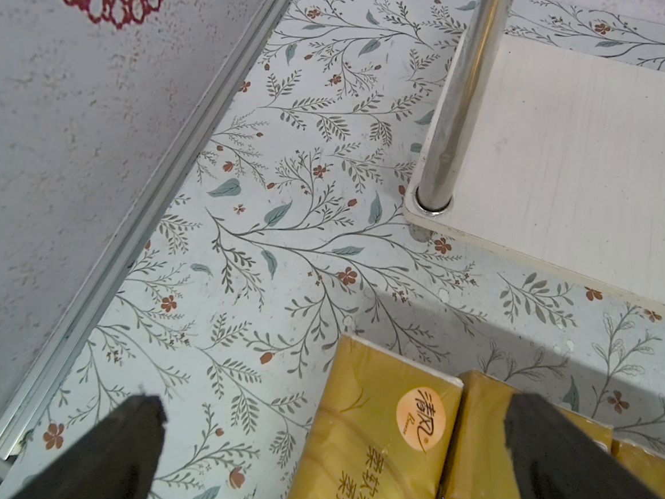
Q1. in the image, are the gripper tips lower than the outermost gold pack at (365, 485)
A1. No.

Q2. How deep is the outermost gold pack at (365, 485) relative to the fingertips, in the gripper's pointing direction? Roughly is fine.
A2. The outermost gold pack at (365, 485) is 6 cm ahead.

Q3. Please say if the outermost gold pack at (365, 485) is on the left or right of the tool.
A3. Right, as far as I can tell.

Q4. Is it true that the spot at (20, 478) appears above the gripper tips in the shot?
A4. No.

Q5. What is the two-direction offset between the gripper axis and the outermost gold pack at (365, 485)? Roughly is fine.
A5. In the gripper frame, pointing the fingers straight at the outermost gold pack at (365, 485) calls for a shift of 1 cm to the right and 14 cm down.

